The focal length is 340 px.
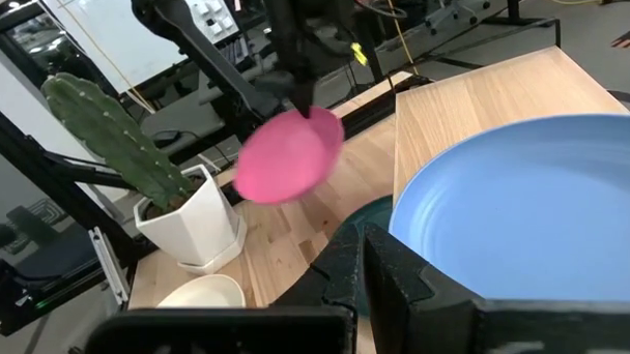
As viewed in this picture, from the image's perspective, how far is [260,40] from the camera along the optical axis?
1182 mm

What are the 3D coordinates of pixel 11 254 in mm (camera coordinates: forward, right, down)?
(1811, -1598, 408)

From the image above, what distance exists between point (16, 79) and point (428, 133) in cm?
382.1

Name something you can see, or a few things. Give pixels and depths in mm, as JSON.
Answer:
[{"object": "blue plate", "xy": [528, 209], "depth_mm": 232}]

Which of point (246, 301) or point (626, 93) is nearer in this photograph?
point (246, 301)

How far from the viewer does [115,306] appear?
0.621 meters

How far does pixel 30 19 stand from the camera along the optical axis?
9.934 feet

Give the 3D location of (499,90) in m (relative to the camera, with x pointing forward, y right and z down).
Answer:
(0.366, 0.207, -0.097)

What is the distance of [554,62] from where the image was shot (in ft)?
1.188

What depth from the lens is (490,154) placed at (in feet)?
0.925

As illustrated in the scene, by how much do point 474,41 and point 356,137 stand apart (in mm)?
2938

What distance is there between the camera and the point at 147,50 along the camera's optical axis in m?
3.136

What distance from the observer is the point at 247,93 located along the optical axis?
63.7 centimetres

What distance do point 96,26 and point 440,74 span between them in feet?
9.888

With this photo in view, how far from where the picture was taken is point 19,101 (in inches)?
115.49

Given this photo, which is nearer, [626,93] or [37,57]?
[626,93]

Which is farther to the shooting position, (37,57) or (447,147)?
(37,57)

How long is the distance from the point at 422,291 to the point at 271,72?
0.478 m
